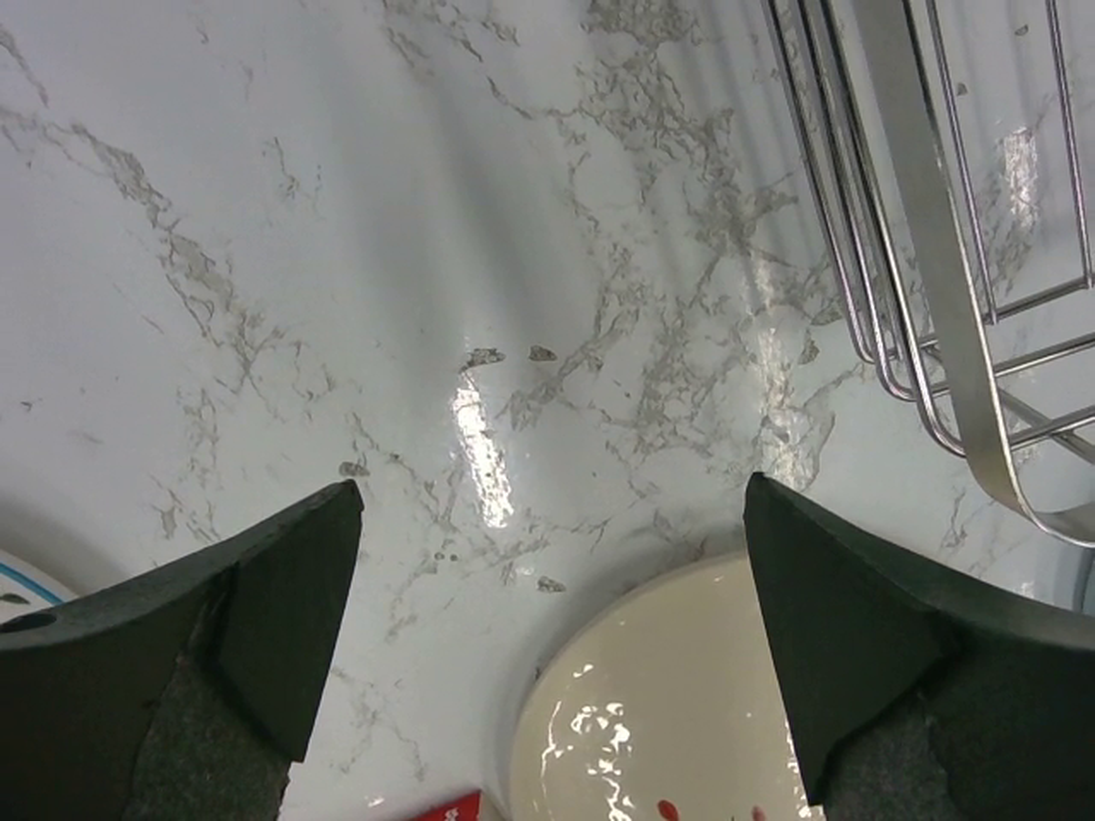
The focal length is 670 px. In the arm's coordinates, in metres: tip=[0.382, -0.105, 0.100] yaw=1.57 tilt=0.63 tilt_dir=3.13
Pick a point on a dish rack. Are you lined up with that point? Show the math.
Dish rack: pixel (952, 334)
Spot straight below the gripper: (550, 403)
Offset right in the picture ~ 0.076 m
Offset up in the picture ~ 0.038 m
Picture right, in the arm's axes = (cos(yaw), sin(yaw)) = (cos(1.57), sin(1.57)) = (0.001, 1.000)
Picture up, in the arm's axes = (-sin(yaw), cos(yaw)) = (-1.000, 0.001)
Move = offset right * picture right + offset up * picture up = 0.076 * (0.001, 1.000) + 0.038 * (-1.000, 0.001) = (-0.038, 0.076) m
Goal = tip + move = (0.382, -0.105) + (-0.038, 0.076) = (0.344, -0.029) m
Distance to move = sqrt((-0.038)**2 + 0.076**2) = 0.085 m
Lined up (within 0.02 m)? 0.085 >= 0.02, so no
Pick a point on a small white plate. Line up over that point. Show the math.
Small white plate: pixel (656, 719)
Spot straight below the gripper: (550, 403)
Offset right in the picture ~ 0.043 m
Offset up in the picture ~ -0.136 m
Picture right, in the arm's axes = (cos(yaw), sin(yaw)) = (cos(1.57), sin(1.57)) = (0.001, 1.000)
Picture up, in the arm's axes = (-sin(yaw), cos(yaw)) = (-1.000, 0.001)
Move = offset right * picture right + offset up * picture up = 0.043 * (0.001, 1.000) + (-0.136) * (-1.000, 0.001) = (0.136, 0.043) m
Goal = tip + move = (0.382, -0.105) + (0.136, 0.043) = (0.518, -0.062) m
Distance to move = sqrt(0.136**2 + 0.043**2) = 0.143 m
Lined up to begin with (within 0.02 m)? 0.143 >= 0.02, so no
